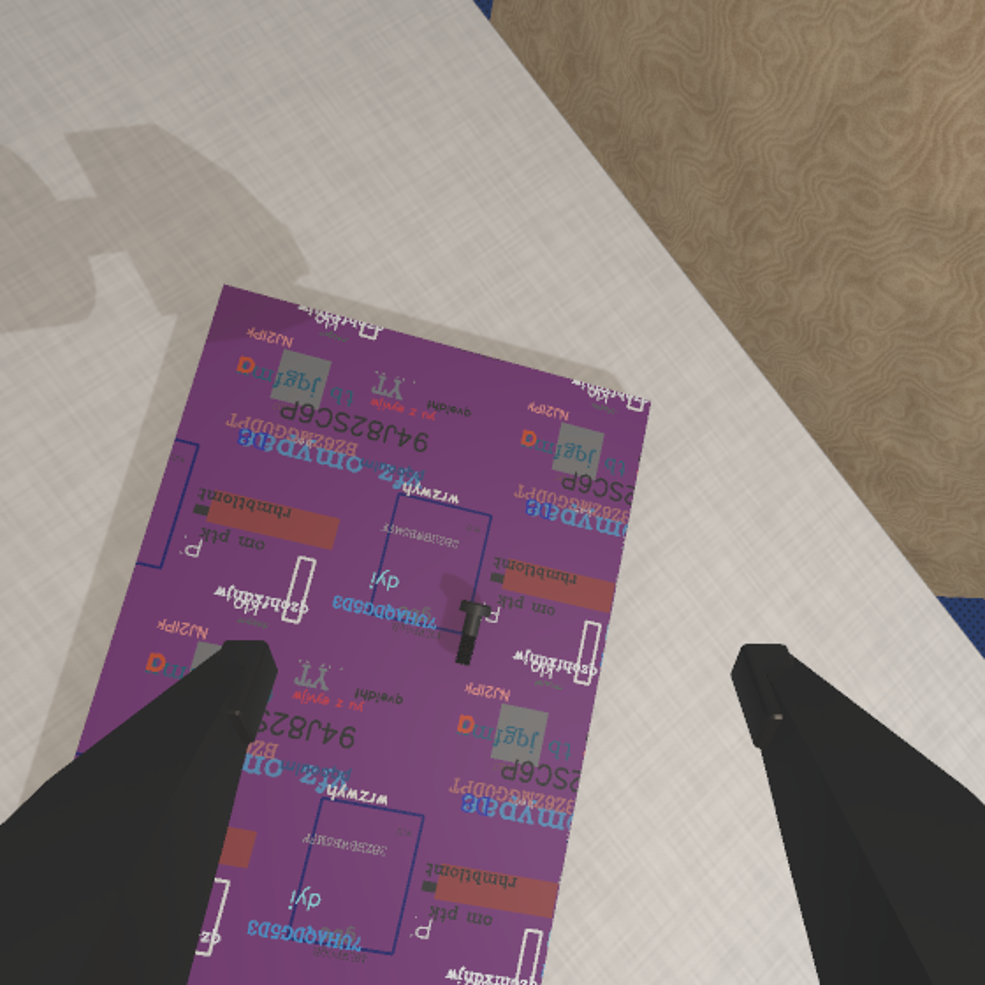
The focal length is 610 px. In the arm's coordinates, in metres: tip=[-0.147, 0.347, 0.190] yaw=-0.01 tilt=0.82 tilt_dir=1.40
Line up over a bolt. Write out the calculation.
Bolt: at (470, 628)
Where the gripper would land, going straight down: (455, 618)
Gap right in the image ≈ 0.005 m
Gap up in the image ≈ -0.003 m
Image right, in the arm's axes = (cos(yaw), sin(yaw)) = (cos(-0.01), sin(-0.01)) = (1.000, -0.010)
Image up, in the arm's axes = (-sin(yaw), cos(yaw)) = (0.010, 1.000)
Move = gap right · image right + gap up · image up = 0.005 · (1.000, -0.010) + (-0.003) · (0.010, 1.000) = (0.005, -0.003) m
New position = tip + move = (-0.147, 0.347) + (0.005, -0.003) = (-0.142, 0.344) m
Distance to move = √(0.005² + (-0.003)²) = 0.006 m
Lined up to begin with (within 0.02 m)? 0.006 < 0.02, so yes
